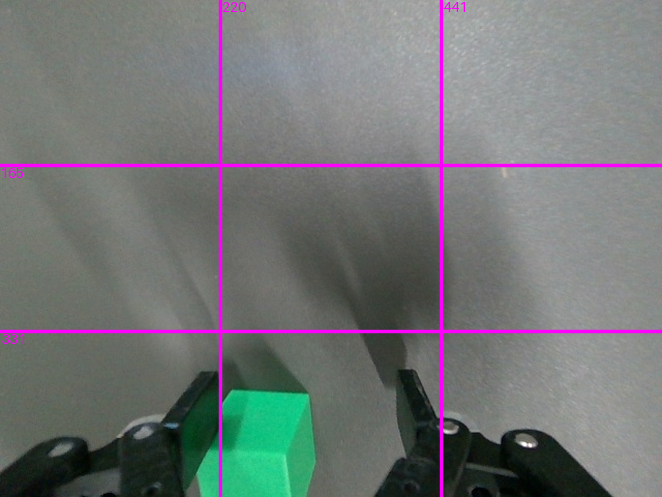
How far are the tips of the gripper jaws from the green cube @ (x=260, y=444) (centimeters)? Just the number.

3.1

